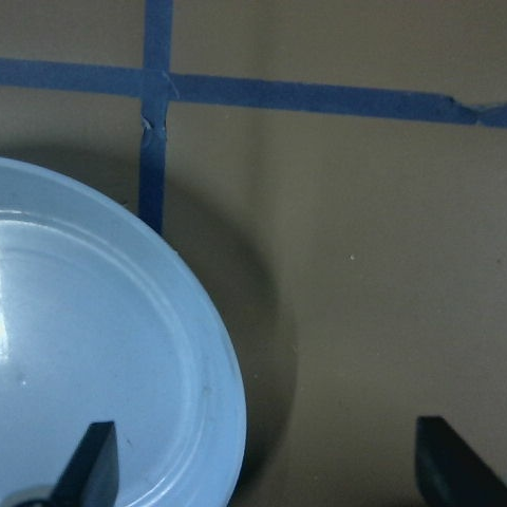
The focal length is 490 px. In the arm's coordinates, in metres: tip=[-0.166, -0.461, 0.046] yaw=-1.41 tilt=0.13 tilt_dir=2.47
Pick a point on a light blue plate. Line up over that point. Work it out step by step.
Light blue plate: at (45, 317)
Where the gripper would land: (266, 369)
Error right in the image ≈ -0.092 m
Error up in the image ≈ 0.023 m
Image right, in the arm's axes = (cos(yaw), sin(yaw)) = (cos(-1.41), sin(-1.41)) = (0.160, -0.987)
Image up, in the arm's axes = (-sin(yaw), cos(yaw)) = (0.987, 0.160)
Move = error right · image right + error up · image up = -0.092 · (0.160, -0.987) + 0.023 · (0.987, 0.160) = (0.008, 0.094) m
New position = tip + move = (-0.166, -0.461) + (0.008, 0.094) = (-0.158, -0.367) m
Length of the move = √(0.008² + 0.094²) = 0.094 m
Lined up to begin with (within 0.02 m)? 0.094 ≥ 0.02, so no
